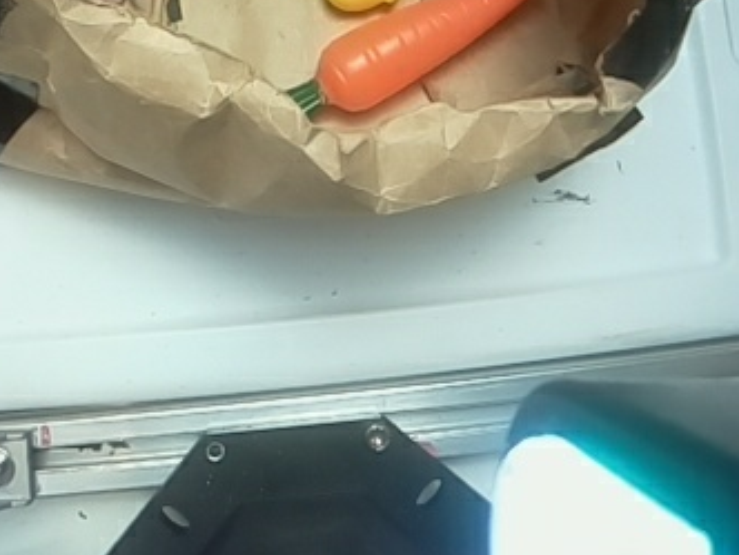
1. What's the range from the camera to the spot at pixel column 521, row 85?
The camera is 305mm from the spot at pixel column 521, row 85.
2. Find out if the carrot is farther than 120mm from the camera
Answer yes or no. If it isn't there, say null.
yes
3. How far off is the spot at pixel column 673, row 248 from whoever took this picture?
The depth is 324mm.
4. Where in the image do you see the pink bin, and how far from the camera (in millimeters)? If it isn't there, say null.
null
